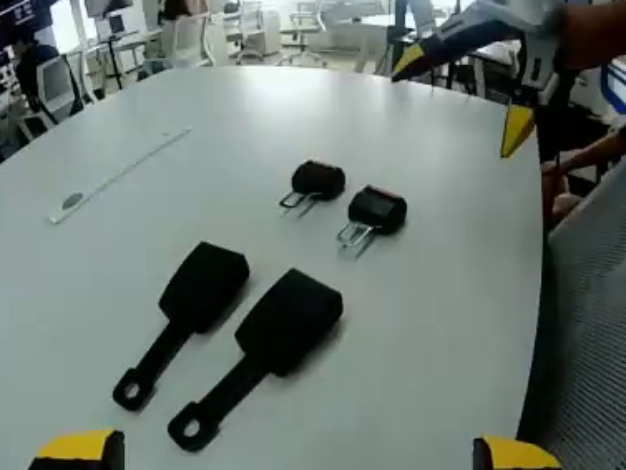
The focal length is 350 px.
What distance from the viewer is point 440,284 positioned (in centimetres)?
30.1

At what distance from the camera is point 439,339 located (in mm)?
254

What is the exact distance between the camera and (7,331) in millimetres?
245

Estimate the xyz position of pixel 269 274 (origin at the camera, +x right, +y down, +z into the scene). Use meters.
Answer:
(-0.039, 0.036, 0.314)

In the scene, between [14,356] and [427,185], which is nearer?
[14,356]

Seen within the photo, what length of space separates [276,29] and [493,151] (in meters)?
4.716

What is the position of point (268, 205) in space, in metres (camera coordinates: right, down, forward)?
(-0.052, -0.035, 0.405)

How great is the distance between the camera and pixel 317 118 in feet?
2.091

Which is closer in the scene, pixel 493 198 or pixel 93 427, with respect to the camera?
pixel 93 427

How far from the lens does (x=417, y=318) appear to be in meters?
0.272

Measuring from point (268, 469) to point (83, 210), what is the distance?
424 millimetres

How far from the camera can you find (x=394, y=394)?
22.0 centimetres

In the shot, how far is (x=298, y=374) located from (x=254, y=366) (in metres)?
0.031

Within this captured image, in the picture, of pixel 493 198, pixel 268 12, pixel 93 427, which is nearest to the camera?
pixel 93 427

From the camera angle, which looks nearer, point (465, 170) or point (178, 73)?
point (465, 170)

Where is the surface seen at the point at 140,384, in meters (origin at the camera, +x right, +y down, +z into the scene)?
(-0.125, 0.107, 0.216)

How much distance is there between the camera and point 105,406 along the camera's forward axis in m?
0.205

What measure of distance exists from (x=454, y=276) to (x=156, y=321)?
27.0 cm

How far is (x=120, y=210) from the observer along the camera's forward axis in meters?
0.413

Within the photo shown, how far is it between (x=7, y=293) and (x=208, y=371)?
287 mm

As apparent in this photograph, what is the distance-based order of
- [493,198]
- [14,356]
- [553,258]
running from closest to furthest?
[14,356]
[553,258]
[493,198]

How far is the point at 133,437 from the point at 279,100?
2.305 feet

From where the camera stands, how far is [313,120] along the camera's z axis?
62.8 centimetres
